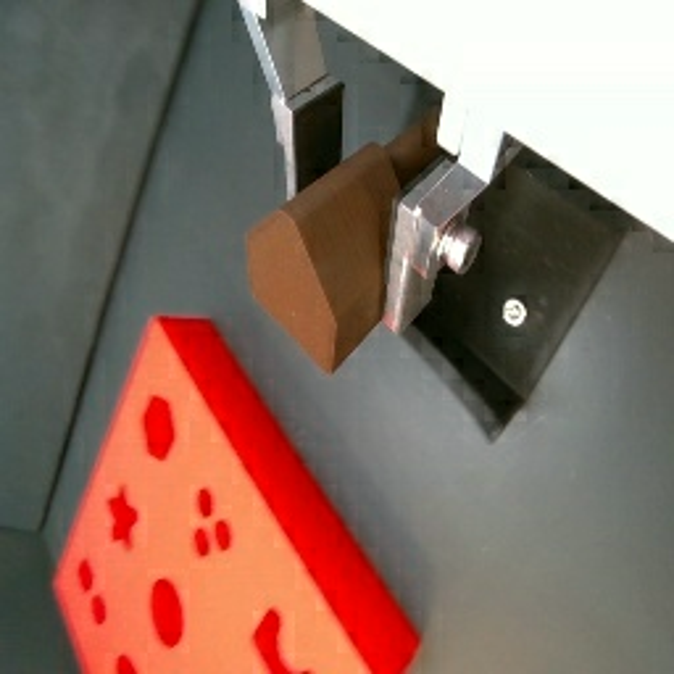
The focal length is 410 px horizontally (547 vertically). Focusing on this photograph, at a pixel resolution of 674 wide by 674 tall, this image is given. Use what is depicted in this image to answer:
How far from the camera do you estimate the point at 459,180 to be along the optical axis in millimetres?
111

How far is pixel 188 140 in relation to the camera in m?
0.34

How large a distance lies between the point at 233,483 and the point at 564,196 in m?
0.21

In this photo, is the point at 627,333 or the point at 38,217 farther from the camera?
the point at 38,217

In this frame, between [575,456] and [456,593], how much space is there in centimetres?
8.5

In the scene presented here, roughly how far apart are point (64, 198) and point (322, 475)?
29.2cm

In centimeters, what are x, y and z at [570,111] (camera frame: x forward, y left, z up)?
(6.3, -3.7, 2.6)

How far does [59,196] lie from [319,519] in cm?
30.9

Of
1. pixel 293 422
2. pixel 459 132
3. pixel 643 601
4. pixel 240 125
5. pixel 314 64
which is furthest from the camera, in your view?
pixel 240 125

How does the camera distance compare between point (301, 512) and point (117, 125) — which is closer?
point (301, 512)

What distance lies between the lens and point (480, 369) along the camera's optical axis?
0.635ft

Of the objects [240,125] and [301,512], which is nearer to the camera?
[301,512]

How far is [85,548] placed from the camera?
1.104 feet

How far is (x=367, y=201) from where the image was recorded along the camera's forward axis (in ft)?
0.42

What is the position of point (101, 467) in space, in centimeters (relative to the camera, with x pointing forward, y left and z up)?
(32.4, 18.0, -7.6)

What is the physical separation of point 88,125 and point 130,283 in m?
0.11

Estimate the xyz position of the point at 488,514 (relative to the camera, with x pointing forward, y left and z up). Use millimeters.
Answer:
(219, -85, -70)

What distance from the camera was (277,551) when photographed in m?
0.23

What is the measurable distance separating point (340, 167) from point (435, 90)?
0.12m

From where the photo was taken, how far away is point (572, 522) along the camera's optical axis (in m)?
0.20

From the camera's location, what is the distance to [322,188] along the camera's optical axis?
124 mm

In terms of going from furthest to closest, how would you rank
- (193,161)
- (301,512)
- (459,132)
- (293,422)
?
(193,161), (293,422), (301,512), (459,132)

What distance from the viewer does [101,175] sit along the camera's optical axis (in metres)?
0.36
